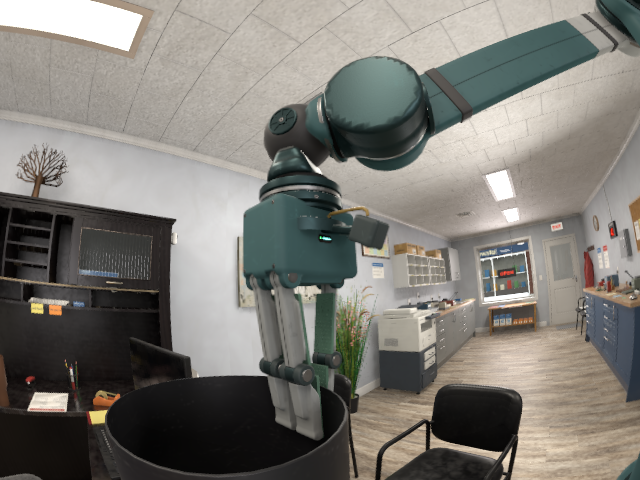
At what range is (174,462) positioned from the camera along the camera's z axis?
0.658 feet

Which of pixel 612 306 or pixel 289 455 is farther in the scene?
pixel 612 306

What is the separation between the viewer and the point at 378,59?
22.9cm

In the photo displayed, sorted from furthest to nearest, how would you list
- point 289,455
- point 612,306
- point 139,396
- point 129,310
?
point 612,306
point 129,310
point 289,455
point 139,396

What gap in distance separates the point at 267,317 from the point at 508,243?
23.791ft

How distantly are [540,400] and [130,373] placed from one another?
3.546 m

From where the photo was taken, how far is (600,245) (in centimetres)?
310.7

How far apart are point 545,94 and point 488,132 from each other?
2.068 feet

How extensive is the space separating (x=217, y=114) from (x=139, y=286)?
1.183 meters

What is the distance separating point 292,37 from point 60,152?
1555mm

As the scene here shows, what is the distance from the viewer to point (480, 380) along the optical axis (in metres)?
2.766

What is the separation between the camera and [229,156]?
2147 millimetres

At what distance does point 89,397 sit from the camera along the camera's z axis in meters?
0.899

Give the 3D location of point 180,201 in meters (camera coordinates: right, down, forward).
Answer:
(-1.074, -0.296, 1.892)

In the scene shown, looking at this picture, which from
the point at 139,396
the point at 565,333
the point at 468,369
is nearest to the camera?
the point at 139,396

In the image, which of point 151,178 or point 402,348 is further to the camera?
point 402,348

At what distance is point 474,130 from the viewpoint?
1830 mm

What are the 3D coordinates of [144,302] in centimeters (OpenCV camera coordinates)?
(-118.4, 42.2, 153.8)

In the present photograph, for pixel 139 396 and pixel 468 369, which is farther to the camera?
pixel 468 369

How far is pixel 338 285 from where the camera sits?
11.46 inches

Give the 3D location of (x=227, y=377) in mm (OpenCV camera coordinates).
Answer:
(-107, 159, 275)

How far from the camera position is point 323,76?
4.390 ft

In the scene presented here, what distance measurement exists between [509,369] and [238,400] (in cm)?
408.6
